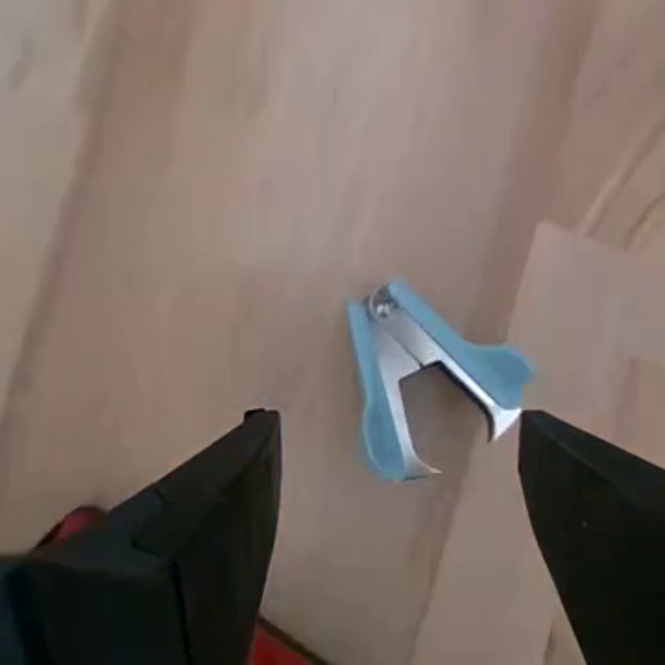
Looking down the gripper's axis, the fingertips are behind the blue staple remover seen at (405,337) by 6.7 centimetres.
